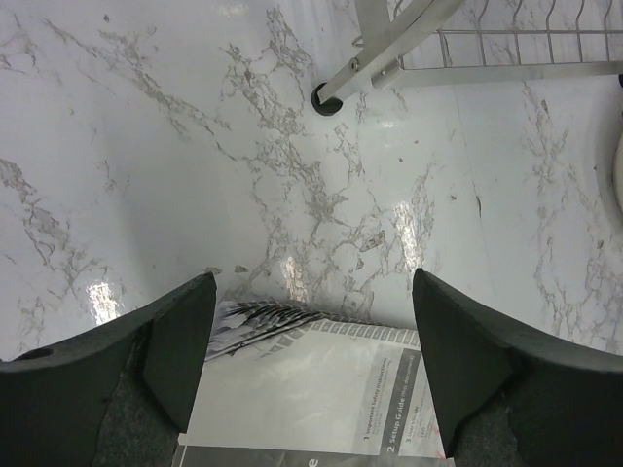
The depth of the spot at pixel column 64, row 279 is 22.1 cm.
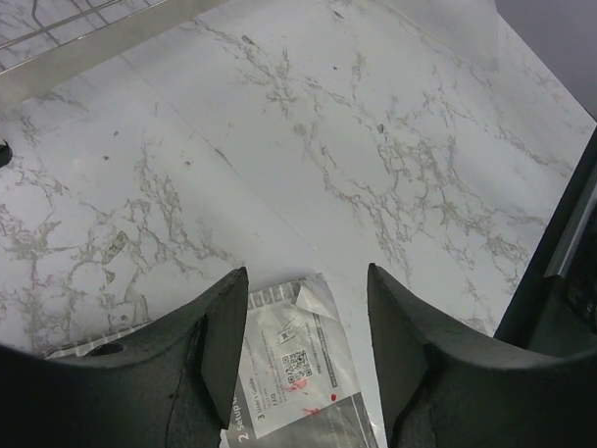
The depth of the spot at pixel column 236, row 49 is 37.6 cm.
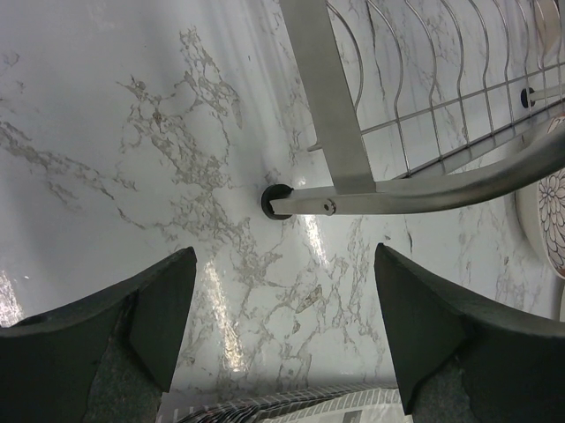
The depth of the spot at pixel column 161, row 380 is 10.8 cm.
